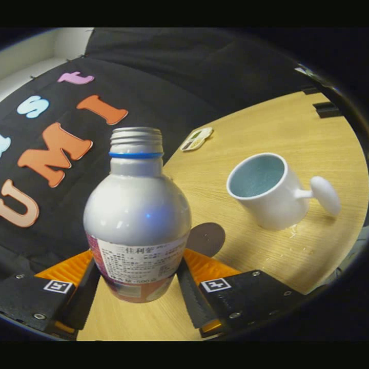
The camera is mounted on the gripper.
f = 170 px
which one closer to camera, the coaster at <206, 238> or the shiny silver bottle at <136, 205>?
the shiny silver bottle
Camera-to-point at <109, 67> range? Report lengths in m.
about 0.566 meters
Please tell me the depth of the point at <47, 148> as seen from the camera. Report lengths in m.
about 0.518 meters
